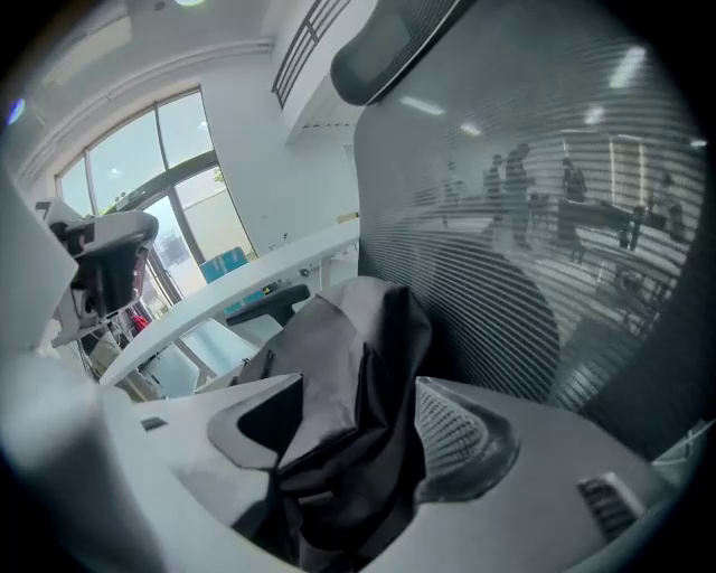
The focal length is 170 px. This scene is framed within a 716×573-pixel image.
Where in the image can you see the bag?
(347, 357)

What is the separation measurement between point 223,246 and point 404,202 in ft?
11.258

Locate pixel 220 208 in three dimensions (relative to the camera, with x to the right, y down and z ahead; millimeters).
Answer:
(-2398, -1460, 2311)

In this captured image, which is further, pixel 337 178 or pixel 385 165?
pixel 337 178

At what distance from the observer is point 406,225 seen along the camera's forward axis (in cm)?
21.8

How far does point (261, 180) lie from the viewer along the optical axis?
2.380m

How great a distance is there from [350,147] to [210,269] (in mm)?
3544

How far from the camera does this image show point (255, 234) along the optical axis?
2.632 metres

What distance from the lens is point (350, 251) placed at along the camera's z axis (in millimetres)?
2815

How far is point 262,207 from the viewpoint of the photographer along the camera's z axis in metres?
2.548

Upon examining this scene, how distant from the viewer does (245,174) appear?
2207mm

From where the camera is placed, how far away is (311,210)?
118.73 inches

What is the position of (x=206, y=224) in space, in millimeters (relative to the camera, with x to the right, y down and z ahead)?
(-2630, -1174, 2241)

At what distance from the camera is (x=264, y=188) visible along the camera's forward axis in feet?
8.065

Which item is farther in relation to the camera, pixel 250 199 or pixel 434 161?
pixel 250 199

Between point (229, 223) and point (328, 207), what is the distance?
1885 mm

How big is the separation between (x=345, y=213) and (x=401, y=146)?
355.1cm

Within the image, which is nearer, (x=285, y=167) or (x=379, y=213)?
(x=379, y=213)
